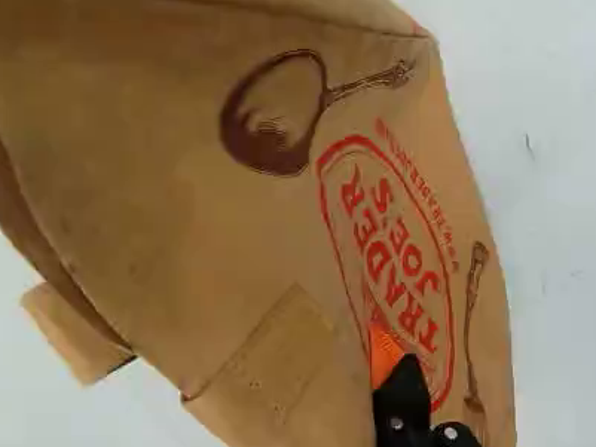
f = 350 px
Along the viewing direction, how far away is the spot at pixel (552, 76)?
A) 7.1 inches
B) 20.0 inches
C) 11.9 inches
C
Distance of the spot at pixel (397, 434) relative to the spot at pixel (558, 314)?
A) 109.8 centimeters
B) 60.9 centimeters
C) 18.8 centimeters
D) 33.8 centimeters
D
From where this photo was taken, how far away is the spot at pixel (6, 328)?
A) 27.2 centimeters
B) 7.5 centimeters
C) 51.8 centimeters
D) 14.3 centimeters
C
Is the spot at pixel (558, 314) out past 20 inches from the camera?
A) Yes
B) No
B
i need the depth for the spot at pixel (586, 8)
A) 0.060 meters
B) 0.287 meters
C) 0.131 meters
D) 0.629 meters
B
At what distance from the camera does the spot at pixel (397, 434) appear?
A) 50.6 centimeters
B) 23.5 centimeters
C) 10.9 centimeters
C
